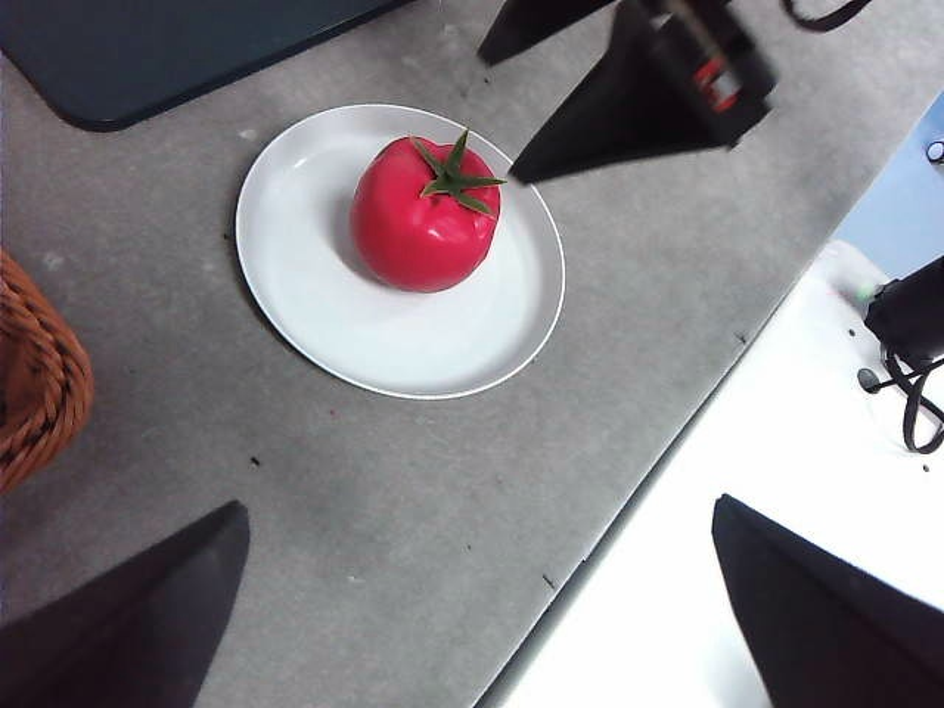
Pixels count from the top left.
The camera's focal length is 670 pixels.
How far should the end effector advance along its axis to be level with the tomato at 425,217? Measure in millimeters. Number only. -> 226
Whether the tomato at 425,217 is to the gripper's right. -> no
